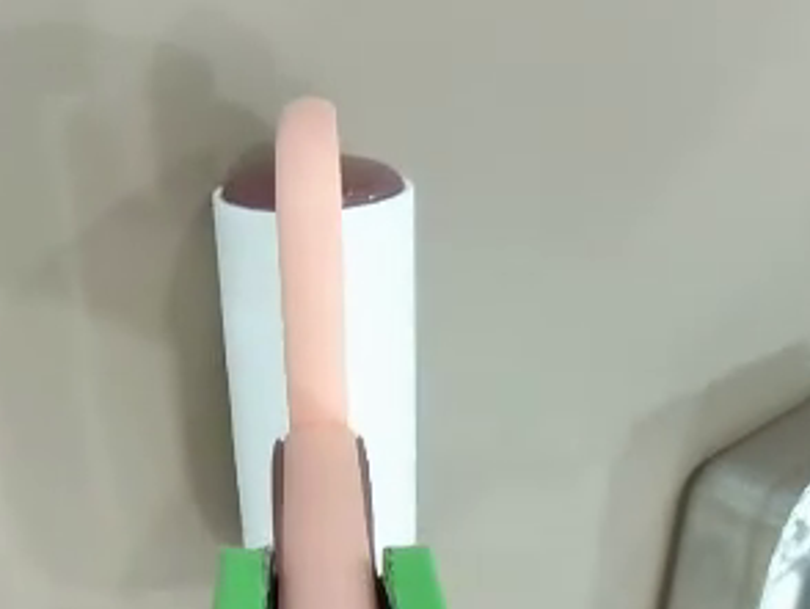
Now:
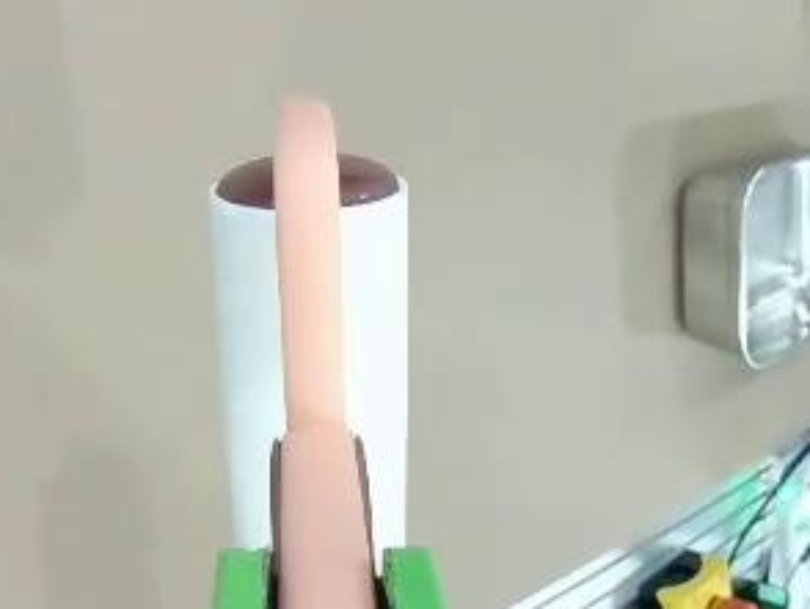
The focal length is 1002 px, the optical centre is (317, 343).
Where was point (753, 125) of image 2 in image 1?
[784, 373]
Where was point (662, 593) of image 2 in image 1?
out of view
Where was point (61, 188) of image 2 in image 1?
out of view
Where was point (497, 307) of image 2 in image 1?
out of view
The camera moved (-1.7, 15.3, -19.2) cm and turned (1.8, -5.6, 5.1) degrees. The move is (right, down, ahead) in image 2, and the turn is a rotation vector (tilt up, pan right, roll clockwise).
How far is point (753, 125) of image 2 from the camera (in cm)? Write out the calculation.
Match in image 1: (784, 373)
Lens distortion: too large to triangulate
Estimated depth ~ 63.2 cm
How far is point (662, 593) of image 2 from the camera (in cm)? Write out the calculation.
Match in image 1: out of view, so can't triangulate
Estimated depth ~ 88.9 cm
